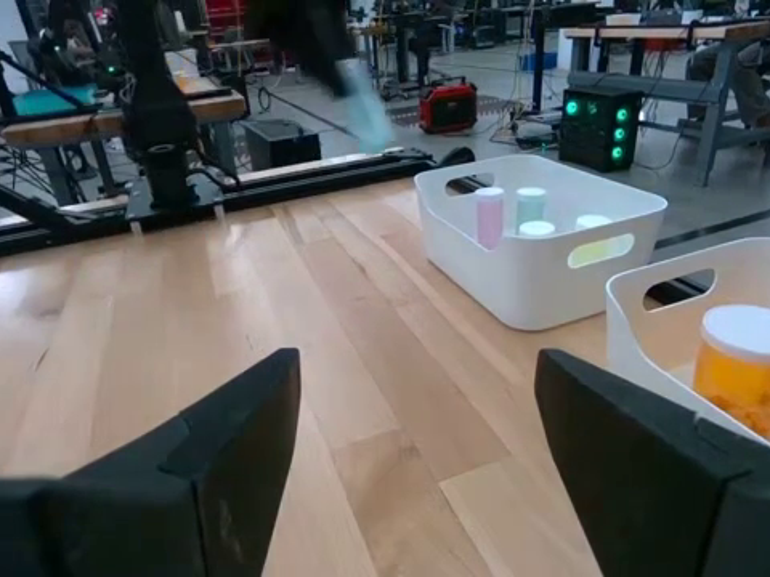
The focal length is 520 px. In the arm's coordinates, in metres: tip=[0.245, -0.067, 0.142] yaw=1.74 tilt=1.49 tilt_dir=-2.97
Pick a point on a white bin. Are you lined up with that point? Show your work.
White bin: pixel (538, 294)
Going straight down, the gripper lands: below the image
Error right in the image ≈ 0.100 m
Error up in the image ≈ 0.250 m
Image right, in the arm's axes = (cos(yaw), sin(yaw)) = (cos(1.74), sin(1.74)) = (-0.168, 0.986)
Image up, in the arm's axes = (-sin(yaw), cos(yaw)) = (-0.986, -0.168)
Move = error right × image right + error up × image up = 0.100 × (-0.168, 0.986) + 0.250 × (-0.986, -0.168) = (-0.263, 0.057) m
Goal = tip + move = (0.245, -0.067) + (-0.263, 0.057) = (-0.018, -0.010) m
Length of the move = √((-0.263)² + 0.057²) = 0.269 m
Lined up (within 0.02 m)? 0.269 ≥ 0.02, so no
